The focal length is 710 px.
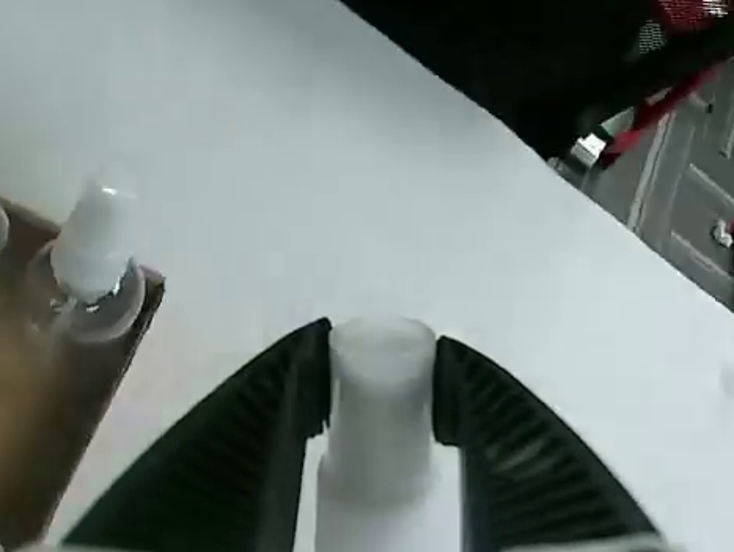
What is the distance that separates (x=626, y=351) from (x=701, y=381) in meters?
0.063

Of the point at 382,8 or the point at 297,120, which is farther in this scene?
the point at 382,8

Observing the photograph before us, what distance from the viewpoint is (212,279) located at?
1.233ft

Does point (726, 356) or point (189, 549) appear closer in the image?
point (189, 549)

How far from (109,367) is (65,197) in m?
0.090

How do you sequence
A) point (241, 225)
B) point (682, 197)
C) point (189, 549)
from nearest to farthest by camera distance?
point (189, 549) < point (241, 225) < point (682, 197)

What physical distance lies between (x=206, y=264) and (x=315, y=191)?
0.257 ft

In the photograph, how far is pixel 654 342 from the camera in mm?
466

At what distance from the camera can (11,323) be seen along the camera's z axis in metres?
0.333

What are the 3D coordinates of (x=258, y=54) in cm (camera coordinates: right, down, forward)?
(-6.5, -13.4, 43.3)

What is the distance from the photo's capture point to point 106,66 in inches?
15.61

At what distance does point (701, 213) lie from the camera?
1.570 m

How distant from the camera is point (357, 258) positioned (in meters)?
0.410

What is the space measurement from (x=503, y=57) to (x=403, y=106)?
159 millimetres

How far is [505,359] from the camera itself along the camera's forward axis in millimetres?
421

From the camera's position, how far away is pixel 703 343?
1.576 feet

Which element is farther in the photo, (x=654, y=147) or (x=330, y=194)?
(x=654, y=147)

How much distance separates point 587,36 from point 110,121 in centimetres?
34.4

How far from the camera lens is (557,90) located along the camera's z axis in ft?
1.902

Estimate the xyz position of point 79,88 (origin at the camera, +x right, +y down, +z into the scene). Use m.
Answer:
(-0.151, -0.099, 0.387)

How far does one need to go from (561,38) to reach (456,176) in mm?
168

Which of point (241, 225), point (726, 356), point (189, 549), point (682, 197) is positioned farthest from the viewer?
point (682, 197)

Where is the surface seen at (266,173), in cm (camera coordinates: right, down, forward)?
(-5.7, -5.8, 40.8)
